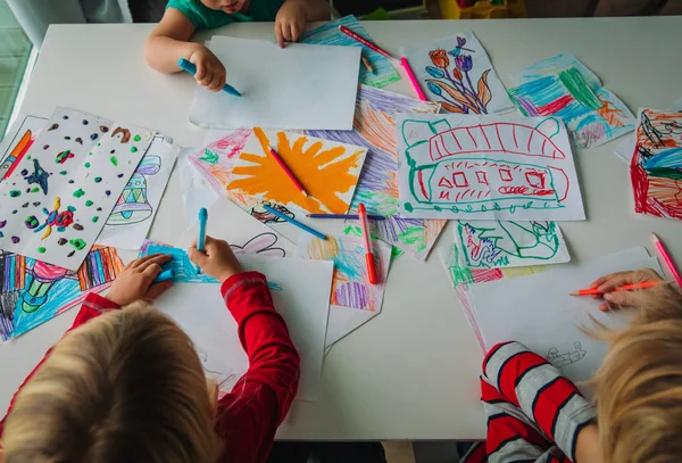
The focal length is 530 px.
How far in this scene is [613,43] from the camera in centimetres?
104

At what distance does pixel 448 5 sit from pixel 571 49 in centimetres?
78

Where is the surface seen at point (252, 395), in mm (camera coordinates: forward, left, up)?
(676, 113, -210)

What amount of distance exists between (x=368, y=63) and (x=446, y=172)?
0.28 m

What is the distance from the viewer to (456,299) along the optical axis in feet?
2.56

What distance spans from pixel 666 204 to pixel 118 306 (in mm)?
871

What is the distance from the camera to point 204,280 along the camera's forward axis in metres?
0.79

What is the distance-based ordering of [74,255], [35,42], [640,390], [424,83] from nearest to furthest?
[640,390] → [74,255] → [424,83] → [35,42]

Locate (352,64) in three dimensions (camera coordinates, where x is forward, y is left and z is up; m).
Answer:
(1.00, -0.02, 0.32)

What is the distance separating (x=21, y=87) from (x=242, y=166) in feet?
3.12

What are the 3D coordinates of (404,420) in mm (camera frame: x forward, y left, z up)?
(700, -84, -251)

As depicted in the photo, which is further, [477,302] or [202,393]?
[477,302]

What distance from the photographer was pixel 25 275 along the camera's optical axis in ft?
2.60

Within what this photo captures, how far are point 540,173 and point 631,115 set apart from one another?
227 millimetres

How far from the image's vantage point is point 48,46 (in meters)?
1.03

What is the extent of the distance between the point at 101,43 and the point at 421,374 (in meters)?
0.87

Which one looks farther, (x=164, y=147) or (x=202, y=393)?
(x=164, y=147)

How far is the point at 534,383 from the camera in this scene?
2.30 feet

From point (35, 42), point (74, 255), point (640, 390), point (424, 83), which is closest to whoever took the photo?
point (640, 390)

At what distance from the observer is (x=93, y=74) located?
39.3 inches

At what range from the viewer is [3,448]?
0.51 m

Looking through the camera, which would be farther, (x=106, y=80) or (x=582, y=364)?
(x=106, y=80)

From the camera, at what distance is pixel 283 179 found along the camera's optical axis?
0.87 meters
